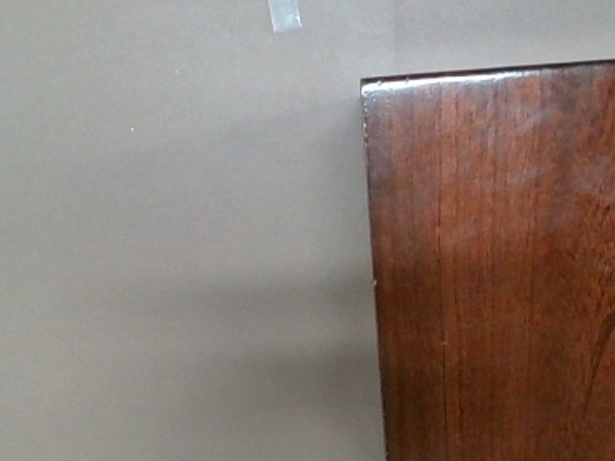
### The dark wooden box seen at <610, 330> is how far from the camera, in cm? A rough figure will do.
About 36 centimetres.

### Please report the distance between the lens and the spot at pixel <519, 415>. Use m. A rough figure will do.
About 0.37 metres.

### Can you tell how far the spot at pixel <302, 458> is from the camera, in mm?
About 607 millimetres.

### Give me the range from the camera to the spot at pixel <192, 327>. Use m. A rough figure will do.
About 0.60 metres.

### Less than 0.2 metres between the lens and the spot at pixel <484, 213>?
No.

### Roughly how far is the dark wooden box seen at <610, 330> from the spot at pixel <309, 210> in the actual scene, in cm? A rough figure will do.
About 28 centimetres.

